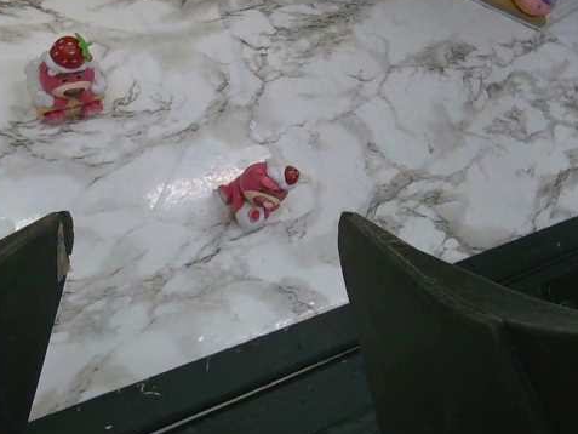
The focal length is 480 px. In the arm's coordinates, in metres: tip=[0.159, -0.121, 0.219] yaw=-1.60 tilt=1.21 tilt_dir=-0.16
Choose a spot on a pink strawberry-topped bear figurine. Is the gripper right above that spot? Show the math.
Pink strawberry-topped bear figurine: pixel (66, 80)
Spot straight below the gripper: (120, 277)
Error right in the image: about -0.050 m
Error up in the image: about 0.123 m
Image right, in the arm's axes = (cos(yaw), sin(yaw)) = (cos(-1.60), sin(-1.60)) = (-0.029, -1.000)
Image up, in the arm's axes = (-sin(yaw), cos(yaw)) = (1.000, -0.029)
Move = error right * image right + error up * image up = -0.050 * (-0.029, -1.000) + 0.123 * (1.000, -0.029) = (0.124, 0.046) m
New position = tip + move = (0.159, -0.121) + (0.124, 0.046) = (0.283, -0.075) m
Distance to move = sqrt(0.124^2 + 0.046^2) = 0.132 m
Lined up (within 0.02 m)? 0.132 >= 0.02, so no
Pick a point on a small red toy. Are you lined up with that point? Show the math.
Small red toy: pixel (253, 195)
Spot straight below the gripper: (120, 277)
Error right in the image: about 0.087 m
Error up in the image: about 0.057 m
Image right, in the arm's axes = (cos(yaw), sin(yaw)) = (cos(-1.60), sin(-1.60)) = (-0.029, -1.000)
Image up, in the arm's axes = (-sin(yaw), cos(yaw)) = (1.000, -0.029)
Move = error right * image right + error up * image up = 0.087 * (-0.029, -1.000) + 0.057 * (1.000, -0.029) = (0.054, -0.089) m
New position = tip + move = (0.159, -0.121) + (0.054, -0.089) = (0.213, -0.210) m
Distance to move = sqrt(0.054^2 + (-0.089)^2) = 0.104 m
Lined up (within 0.02 m)? 0.104 >= 0.02, so no
